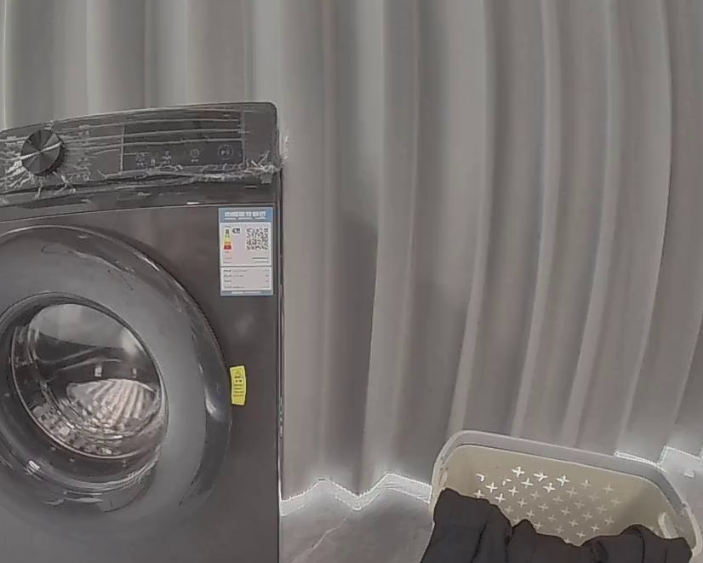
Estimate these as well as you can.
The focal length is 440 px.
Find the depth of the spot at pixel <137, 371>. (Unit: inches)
Around 23.9 inches.

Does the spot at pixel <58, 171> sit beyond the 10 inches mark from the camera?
Yes

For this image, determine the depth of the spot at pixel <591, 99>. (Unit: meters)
I'd say 1.086 meters.

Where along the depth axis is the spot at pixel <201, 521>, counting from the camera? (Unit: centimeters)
Looks like 56.9 centimeters.

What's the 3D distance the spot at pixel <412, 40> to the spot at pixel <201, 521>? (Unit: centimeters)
roughly 109.0 centimeters

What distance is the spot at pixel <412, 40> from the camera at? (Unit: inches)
Depth: 40.0 inches.

